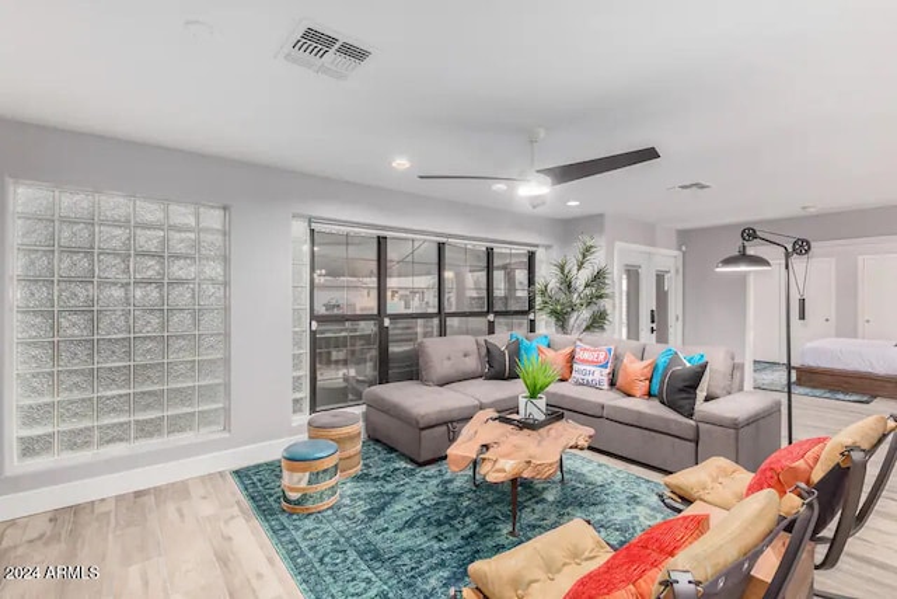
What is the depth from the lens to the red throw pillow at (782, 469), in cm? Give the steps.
Edge pixels: (744, 494), (829, 438)
Actual size across the line of sight: about 39.5 cm
Size in the image = sqrt((829 - 744)^2 + (494 - 438)^2) = 102 px
Focal length: about 430 px
Depth = focal length * actual size / size in the image = 430 * 39.5 / 102 = 166.5 cm
